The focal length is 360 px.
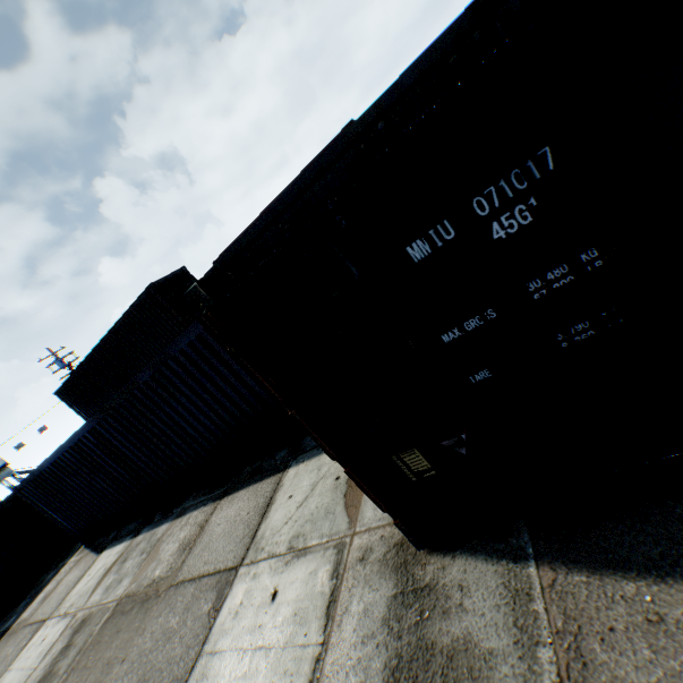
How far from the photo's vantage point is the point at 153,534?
859 cm

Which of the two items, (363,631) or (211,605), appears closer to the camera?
(363,631)

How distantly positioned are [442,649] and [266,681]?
6.07ft

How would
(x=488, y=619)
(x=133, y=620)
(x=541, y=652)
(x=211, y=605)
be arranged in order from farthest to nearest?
(x=133, y=620) → (x=211, y=605) → (x=488, y=619) → (x=541, y=652)

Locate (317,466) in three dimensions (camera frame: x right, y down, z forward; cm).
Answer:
(-39, 202, 585)

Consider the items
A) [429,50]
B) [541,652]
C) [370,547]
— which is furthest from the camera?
[370,547]

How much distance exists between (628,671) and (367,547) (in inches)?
89.5

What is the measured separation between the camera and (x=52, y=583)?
37.0 ft

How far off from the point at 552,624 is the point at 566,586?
255 mm

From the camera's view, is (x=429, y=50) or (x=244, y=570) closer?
(x=429, y=50)

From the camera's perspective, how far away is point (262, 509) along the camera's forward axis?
5.96 m

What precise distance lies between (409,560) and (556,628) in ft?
4.29

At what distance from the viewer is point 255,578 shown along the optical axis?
4623 millimetres

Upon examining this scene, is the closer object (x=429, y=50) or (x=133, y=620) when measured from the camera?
(x=429, y=50)

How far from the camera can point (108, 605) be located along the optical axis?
23.2ft

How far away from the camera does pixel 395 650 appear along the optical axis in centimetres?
277

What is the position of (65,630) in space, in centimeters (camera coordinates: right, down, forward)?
(-587, 614, 754)

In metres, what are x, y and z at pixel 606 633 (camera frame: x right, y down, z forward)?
(1.51, 1.67, 2.08)

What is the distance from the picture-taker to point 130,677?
471 cm

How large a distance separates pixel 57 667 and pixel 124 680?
3.06m

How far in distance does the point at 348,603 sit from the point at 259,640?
119cm

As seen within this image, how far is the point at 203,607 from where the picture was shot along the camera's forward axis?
4874mm

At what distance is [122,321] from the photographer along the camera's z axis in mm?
17599
